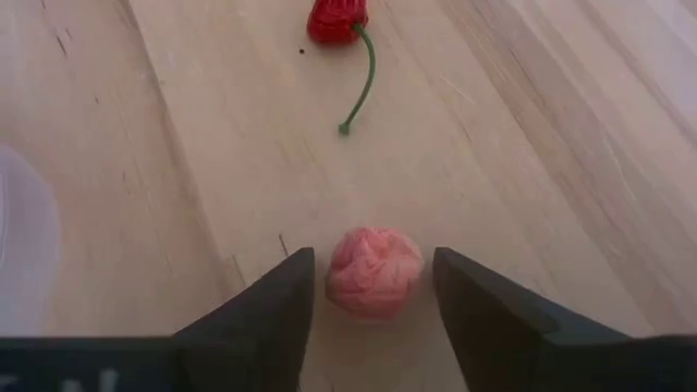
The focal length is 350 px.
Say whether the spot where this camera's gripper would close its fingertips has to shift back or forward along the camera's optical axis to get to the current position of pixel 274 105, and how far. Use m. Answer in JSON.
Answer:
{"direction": "forward", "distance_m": 0.021}

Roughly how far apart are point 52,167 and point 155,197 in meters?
0.042

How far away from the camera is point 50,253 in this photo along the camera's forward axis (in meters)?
0.118

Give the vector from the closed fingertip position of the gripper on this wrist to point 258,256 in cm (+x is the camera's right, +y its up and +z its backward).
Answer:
(-3.9, 0.0, -0.5)

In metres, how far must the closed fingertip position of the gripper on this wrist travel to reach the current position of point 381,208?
0.017

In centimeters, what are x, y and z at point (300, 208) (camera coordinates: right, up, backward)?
(-1.5, -0.3, -11.8)

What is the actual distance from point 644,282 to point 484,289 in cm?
6.8

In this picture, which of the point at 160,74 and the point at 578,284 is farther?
the point at 160,74

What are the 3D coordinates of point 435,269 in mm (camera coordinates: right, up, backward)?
(27, -21, -106)

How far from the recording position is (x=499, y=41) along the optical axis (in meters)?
0.133

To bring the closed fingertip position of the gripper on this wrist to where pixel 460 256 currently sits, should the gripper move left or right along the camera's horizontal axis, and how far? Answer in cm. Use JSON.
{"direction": "right", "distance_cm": 2.1}

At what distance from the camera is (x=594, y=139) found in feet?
0.395

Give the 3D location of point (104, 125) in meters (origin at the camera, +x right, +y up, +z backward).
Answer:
(-0.091, 0.027, -0.131)

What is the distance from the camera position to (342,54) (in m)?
0.135

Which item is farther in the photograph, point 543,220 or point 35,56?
point 35,56

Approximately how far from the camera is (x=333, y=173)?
0.397 feet

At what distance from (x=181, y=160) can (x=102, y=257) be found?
0.041 m

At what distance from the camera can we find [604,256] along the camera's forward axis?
0.109 m

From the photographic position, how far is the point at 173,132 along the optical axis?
12.9 centimetres

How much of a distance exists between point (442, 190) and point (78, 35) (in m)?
0.158

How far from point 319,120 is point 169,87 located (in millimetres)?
60

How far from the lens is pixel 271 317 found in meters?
0.063

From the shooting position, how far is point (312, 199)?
11.9 centimetres

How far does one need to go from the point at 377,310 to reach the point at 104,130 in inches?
4.66

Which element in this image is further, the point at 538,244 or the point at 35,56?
the point at 35,56
